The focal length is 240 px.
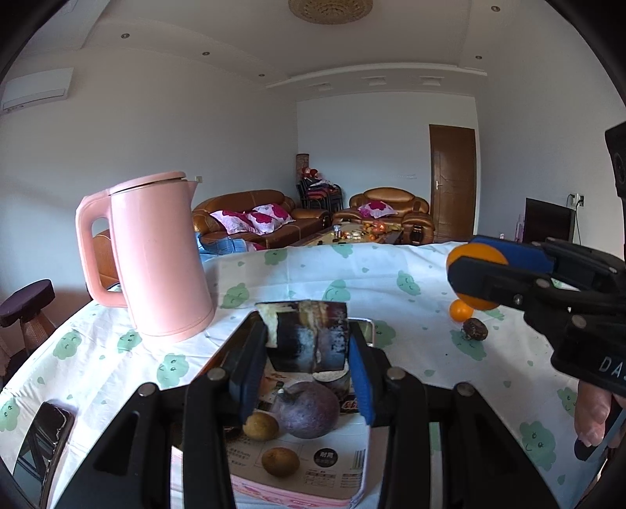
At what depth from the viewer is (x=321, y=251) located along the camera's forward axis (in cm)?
46.3

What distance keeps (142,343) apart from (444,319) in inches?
17.91

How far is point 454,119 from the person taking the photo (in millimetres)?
3035

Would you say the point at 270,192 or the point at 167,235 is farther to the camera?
the point at 270,192

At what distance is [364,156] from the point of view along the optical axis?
3.989 m

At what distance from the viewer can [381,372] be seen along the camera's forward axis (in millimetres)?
79

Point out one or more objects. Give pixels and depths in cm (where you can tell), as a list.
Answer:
- dark wrinkled fruit (475,329): 24.9 cm
- pink box (297,482)

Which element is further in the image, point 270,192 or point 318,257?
point 270,192

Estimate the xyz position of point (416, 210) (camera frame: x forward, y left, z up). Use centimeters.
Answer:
(343.8, -174.6, 91.1)

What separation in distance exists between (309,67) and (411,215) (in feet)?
9.327

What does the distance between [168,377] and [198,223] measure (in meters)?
2.392

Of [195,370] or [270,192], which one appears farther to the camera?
[270,192]

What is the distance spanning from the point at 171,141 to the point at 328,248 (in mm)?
2666

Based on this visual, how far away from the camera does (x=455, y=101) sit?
2.880m

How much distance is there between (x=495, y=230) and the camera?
264.0 cm

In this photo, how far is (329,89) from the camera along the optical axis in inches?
137.14

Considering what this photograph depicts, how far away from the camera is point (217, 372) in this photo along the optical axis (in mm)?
76

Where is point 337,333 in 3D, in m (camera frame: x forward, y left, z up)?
(0.104, -0.014, -0.029)
